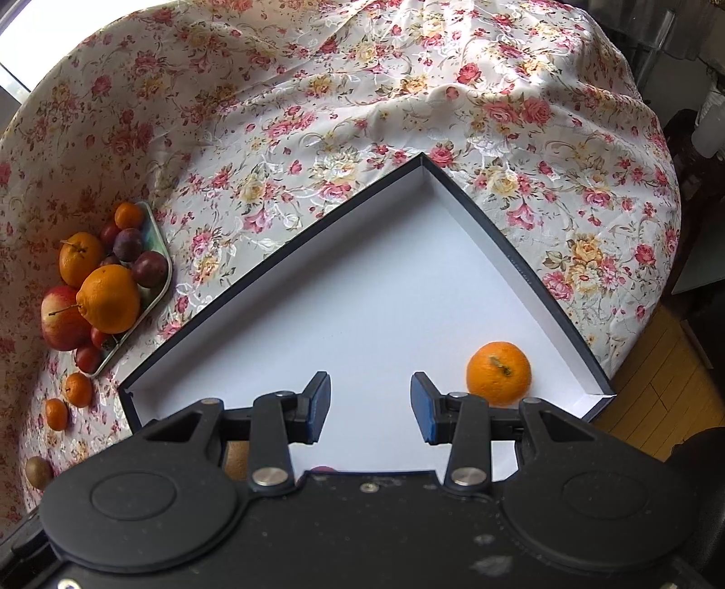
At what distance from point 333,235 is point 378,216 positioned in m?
0.038

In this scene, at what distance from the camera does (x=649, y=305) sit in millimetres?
223

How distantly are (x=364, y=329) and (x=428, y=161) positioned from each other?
0.424 ft

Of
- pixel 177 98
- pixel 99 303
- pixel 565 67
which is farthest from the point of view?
pixel 177 98

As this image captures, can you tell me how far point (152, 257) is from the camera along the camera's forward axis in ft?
0.899

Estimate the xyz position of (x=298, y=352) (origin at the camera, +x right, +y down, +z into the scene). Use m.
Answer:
(-0.055, 0.041, 0.248)

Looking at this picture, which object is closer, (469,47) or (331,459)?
(331,459)

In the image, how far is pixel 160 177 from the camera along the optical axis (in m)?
0.313

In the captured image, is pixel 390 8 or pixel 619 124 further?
pixel 390 8

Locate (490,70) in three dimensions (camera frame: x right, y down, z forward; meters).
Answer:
(0.104, -0.198, 0.234)

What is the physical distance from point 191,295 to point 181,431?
24.6cm

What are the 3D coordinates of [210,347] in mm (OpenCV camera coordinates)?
(-136, 42, 261)

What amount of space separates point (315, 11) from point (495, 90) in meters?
0.306

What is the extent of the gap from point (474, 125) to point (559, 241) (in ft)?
0.418

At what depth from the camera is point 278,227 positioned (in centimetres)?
27.9

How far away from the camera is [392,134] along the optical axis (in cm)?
27.8

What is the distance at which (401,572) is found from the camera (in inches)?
1.39

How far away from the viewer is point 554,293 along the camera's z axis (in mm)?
228

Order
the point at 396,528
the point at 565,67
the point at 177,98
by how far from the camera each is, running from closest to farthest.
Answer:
the point at 396,528
the point at 565,67
the point at 177,98

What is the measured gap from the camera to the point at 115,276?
0.821ft

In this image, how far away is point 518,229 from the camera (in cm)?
24.4

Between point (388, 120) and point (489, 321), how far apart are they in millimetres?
190

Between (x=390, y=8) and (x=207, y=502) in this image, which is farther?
(x=390, y=8)
